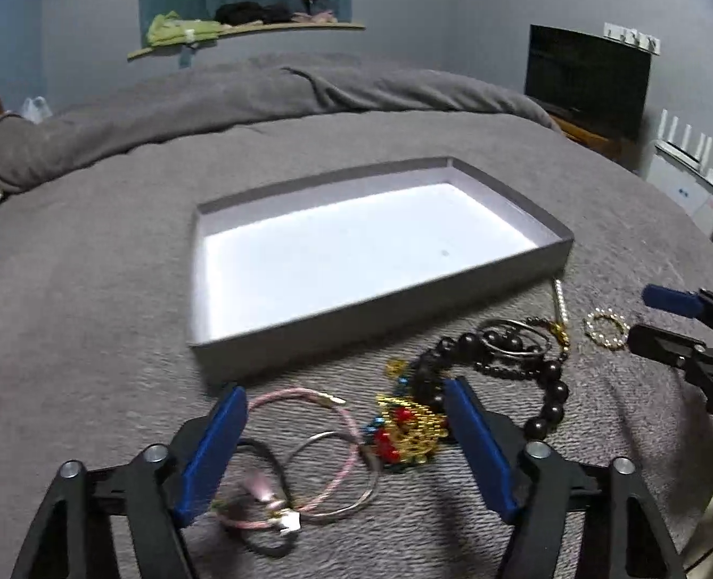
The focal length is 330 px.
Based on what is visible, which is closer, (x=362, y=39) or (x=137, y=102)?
(x=137, y=102)

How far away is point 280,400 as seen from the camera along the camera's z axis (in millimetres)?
166

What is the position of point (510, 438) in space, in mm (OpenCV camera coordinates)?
(42, 40, 76)

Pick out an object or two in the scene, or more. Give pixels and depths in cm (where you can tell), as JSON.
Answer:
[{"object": "dark bead bracelet", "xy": [550, 396]}, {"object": "shallow grey tray", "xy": [507, 282], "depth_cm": 21.8}, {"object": "folded grey duvet", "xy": [242, 99], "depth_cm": 63.0}, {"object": "dark TV", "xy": [588, 76]}]

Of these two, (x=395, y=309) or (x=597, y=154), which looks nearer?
(x=395, y=309)

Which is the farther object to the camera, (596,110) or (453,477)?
(596,110)

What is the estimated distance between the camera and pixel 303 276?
0.821ft

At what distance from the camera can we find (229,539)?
0.103 m

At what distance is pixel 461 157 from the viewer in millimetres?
470

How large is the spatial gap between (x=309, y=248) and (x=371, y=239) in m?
0.055

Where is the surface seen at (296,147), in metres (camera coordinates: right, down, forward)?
(-0.097, -0.235, 0.500)

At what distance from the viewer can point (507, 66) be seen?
1602 mm

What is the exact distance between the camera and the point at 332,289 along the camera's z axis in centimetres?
23.9

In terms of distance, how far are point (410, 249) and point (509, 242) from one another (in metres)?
0.098

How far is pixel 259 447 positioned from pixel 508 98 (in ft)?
3.458

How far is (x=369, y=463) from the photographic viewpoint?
139 mm

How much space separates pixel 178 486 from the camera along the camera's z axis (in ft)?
0.191
